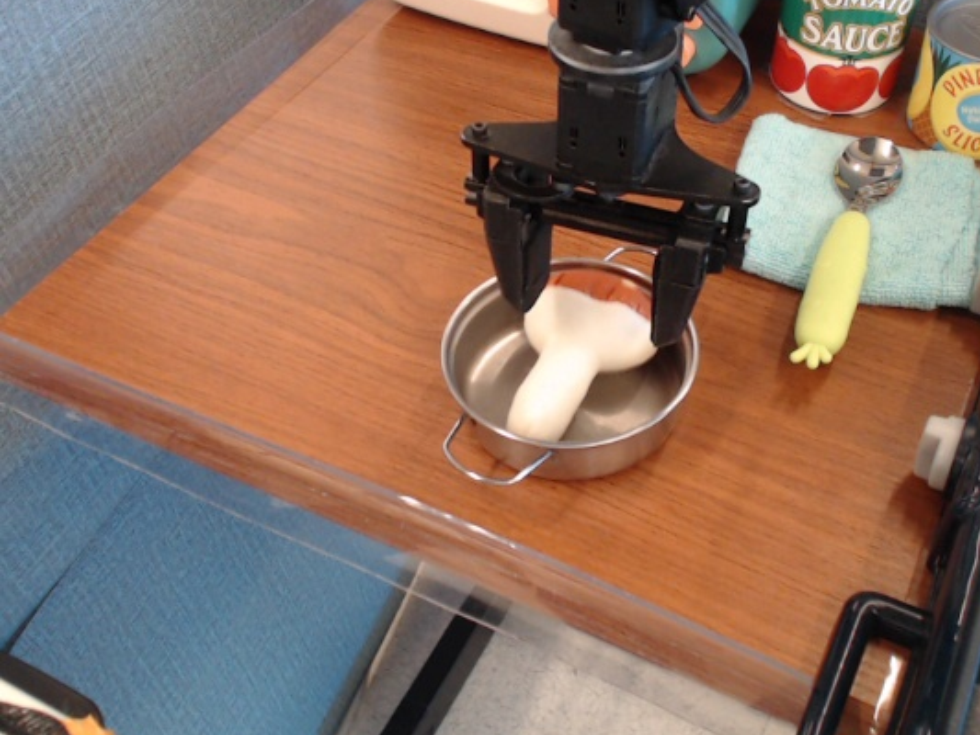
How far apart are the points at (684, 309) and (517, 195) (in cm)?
6.9
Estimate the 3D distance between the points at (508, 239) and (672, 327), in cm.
6.4
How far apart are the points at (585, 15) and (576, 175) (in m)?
0.055
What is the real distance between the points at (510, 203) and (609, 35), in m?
0.074
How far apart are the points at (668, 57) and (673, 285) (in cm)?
7.9
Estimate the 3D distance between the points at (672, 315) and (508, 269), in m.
0.060
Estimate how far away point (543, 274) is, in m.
0.420
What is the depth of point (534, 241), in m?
0.398
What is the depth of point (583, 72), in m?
0.326
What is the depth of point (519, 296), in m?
0.402
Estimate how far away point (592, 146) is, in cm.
35.2
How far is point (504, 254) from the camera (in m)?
0.390
